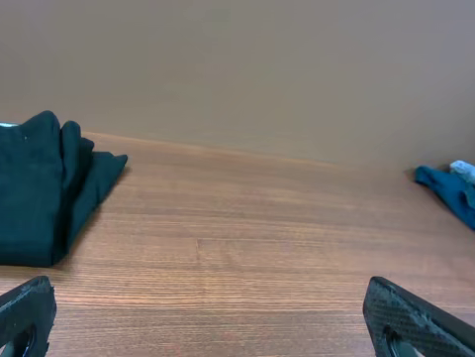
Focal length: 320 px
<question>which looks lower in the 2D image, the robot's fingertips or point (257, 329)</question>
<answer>Point (257, 329).</answer>
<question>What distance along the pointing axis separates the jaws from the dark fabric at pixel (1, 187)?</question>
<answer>Roughly 223 millimetres.</answer>
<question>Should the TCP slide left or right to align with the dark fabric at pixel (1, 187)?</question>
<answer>Left.</answer>
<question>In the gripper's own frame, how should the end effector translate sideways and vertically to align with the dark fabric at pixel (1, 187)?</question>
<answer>Left 220 millimetres, down 82 millimetres.</answer>
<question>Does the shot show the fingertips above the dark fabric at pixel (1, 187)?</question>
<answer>No.</answer>
